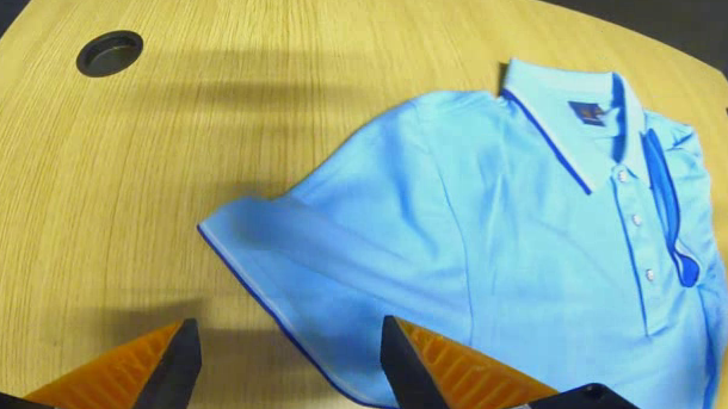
Tell me the distance from the camera to the table near (x=63, y=212).
=> 0.167m
How much distance lies between the point at (x=242, y=309) and the table near (x=63, y=212), point to point?
=> 0.121m
What is the distance between the camera and the point at (x=437, y=10)?
=> 0.296m
Please tell me whether the point at (x=429, y=115) or the point at (x=204, y=384) is farther from the camera.
=> the point at (x=429, y=115)
